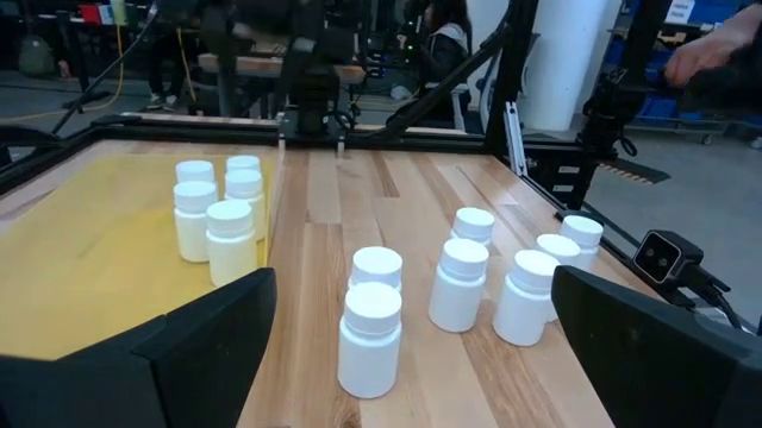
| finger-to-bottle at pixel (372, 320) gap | 125 mm |
